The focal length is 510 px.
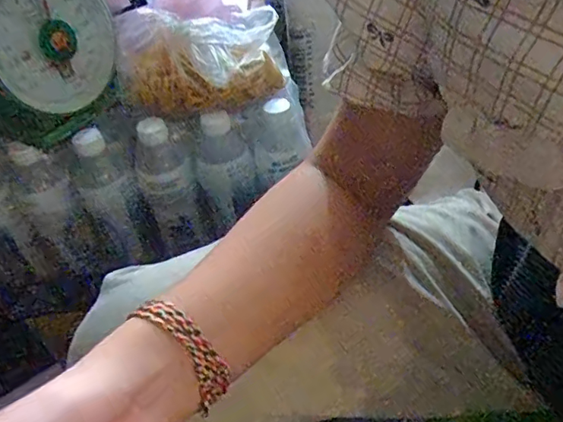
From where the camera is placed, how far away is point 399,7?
247 millimetres

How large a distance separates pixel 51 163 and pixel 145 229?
4.64 inches

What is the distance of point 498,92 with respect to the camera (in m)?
0.21

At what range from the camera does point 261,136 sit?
53.7 cm

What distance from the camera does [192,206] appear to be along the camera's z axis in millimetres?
566

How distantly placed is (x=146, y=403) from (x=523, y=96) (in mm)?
206

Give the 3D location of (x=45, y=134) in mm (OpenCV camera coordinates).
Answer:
(-241, -78, 525)

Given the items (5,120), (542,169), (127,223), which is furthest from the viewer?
(127,223)

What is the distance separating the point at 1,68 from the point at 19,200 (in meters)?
0.14

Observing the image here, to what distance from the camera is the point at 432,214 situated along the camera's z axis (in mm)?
434

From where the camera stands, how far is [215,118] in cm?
52.8

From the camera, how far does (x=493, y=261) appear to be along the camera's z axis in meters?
0.39

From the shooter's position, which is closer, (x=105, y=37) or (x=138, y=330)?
(x=138, y=330)

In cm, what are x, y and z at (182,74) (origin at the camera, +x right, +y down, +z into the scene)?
(-9.9, -13.7, 51.5)

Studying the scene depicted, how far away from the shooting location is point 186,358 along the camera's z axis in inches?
9.79

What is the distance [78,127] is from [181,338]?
1.148ft

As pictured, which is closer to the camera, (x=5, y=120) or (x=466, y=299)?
(x=466, y=299)

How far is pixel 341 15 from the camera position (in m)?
0.26

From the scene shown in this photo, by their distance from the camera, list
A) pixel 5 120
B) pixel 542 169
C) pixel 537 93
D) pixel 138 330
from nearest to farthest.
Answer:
1. pixel 537 93
2. pixel 542 169
3. pixel 138 330
4. pixel 5 120

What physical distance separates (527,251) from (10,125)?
48.7 centimetres

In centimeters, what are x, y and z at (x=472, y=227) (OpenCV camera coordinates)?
(15.6, 1.4, 41.9)

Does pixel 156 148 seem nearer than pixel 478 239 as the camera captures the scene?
No

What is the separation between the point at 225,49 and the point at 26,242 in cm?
30.4
